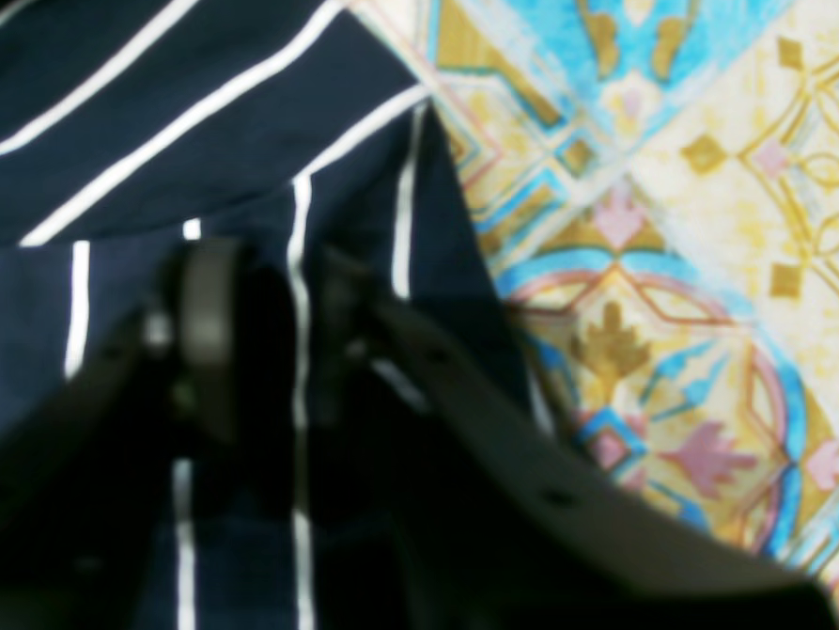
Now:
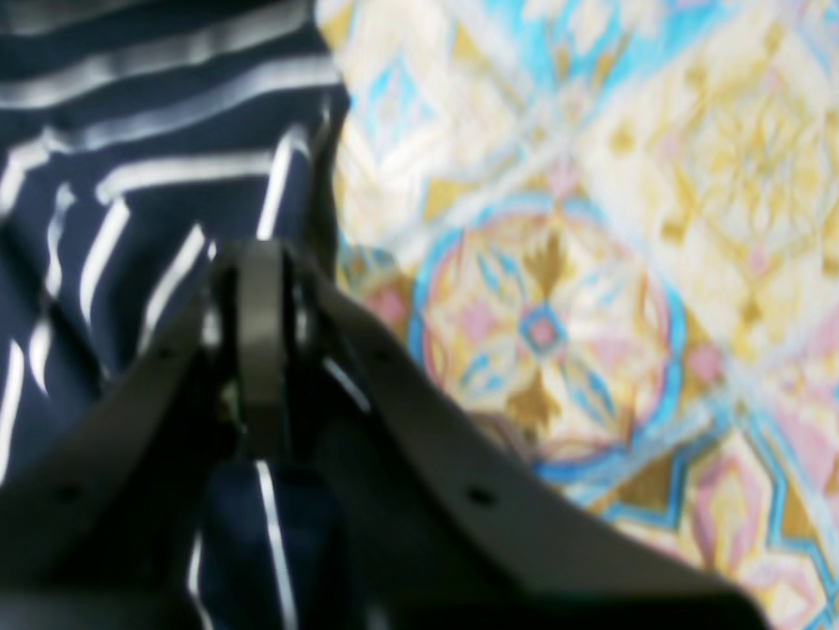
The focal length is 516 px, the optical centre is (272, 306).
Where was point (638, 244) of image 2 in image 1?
[739, 305]
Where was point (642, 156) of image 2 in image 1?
[735, 169]
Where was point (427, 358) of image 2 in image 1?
hidden
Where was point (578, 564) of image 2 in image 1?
on the gripper
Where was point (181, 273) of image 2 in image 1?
hidden
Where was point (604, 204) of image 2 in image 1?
[684, 248]
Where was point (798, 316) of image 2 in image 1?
out of view
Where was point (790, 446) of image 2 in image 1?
out of view
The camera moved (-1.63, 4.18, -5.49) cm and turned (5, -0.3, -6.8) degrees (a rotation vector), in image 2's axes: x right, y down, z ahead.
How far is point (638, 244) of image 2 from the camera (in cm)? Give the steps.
Match in image 1: (739, 305)
Lens distortion: small
With the camera's turn undone = (739, 305) rotated by (-5, 0.3, 6.8) degrees = (742, 406)
Parallax in y = 406 - 244 = 162 px
Pixels from centre = 406 - 306 = 100 px
Depth = (focal length * move down - pixels from centre * move ahead) / parallax = (516 * 4.18 - 100 * (-5.49)) / 162 = (2156.88 - (-549)) / 162 = 2705.88 / 162 = 16.7 cm
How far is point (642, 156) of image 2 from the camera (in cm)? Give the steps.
Match in image 1: (735, 169)
Lens distortion: small
With the camera's turn undone = (735, 169) rotated by (-5, 0.3, 6.8) degrees = (743, 271)
Parallax in y = 271 - 156 = 115 px
Pixels from centre = 271 - 306 = -35 px
Depth = (focal length * move down - pixels from centre * move ahead) / parallax = (516 * 4.18 - (-35) * (-5.49)) / 115 = (2156.88 - 192.15) / 115 = 1964.73 / 115 = 17.1 cm
